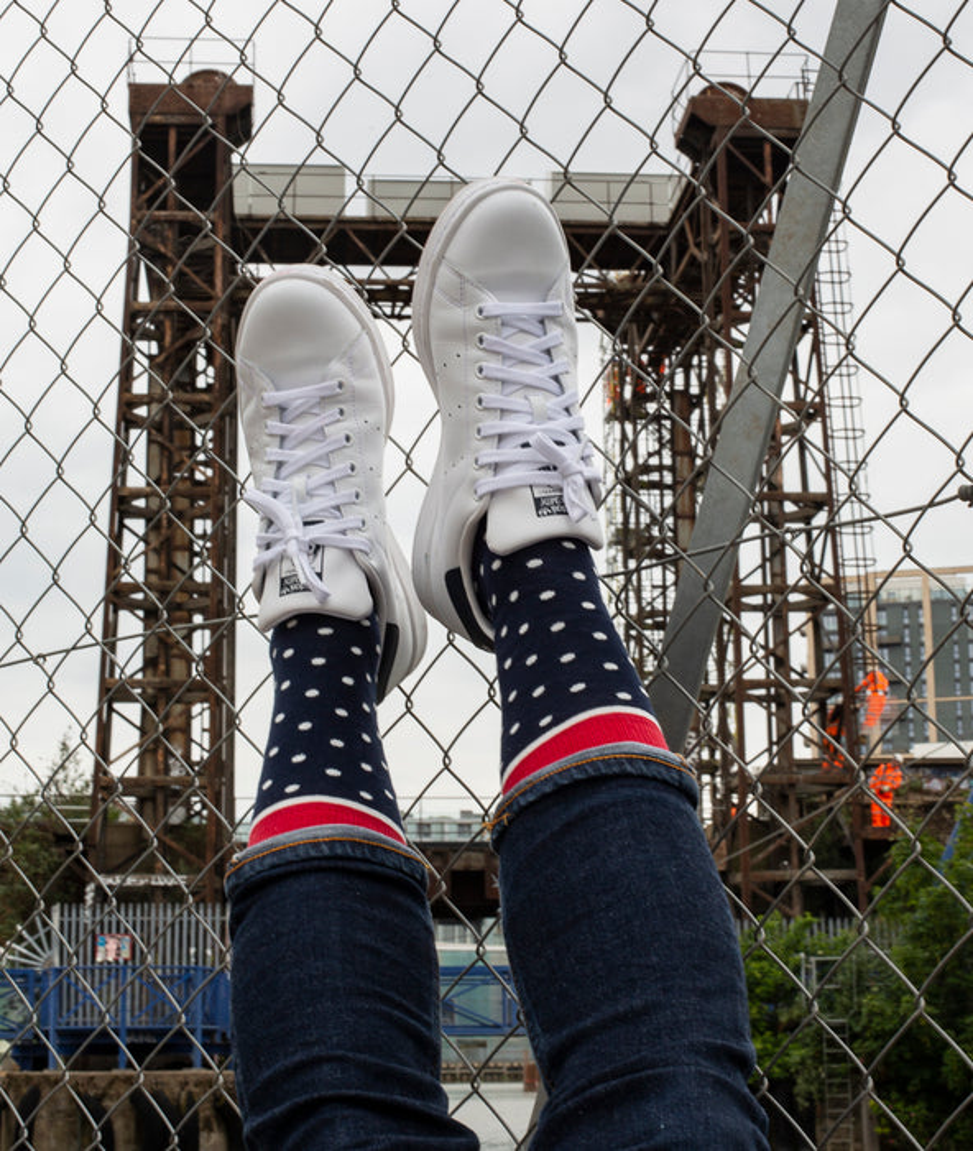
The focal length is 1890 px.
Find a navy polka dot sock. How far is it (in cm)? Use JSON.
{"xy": [557, 661], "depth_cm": 110.8}
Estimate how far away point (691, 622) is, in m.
1.337
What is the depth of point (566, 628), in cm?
112.3
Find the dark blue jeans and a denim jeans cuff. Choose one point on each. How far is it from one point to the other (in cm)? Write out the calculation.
Dark blue jeans: at (567, 961), depth ≈ 100.5 cm
Denim jeans cuff: at (597, 770), depth ≈ 104.2 cm
Gap in the image plane ≈ 9.9 cm
Depth gap = 104.2 - 100.5 = 3.7 cm
Straight-line distance = sqrt(gap in the image plane^2 + depth gap^2) = sqrt(9.9^2 + 3.7^2) = 10.6 cm
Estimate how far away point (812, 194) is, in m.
1.304
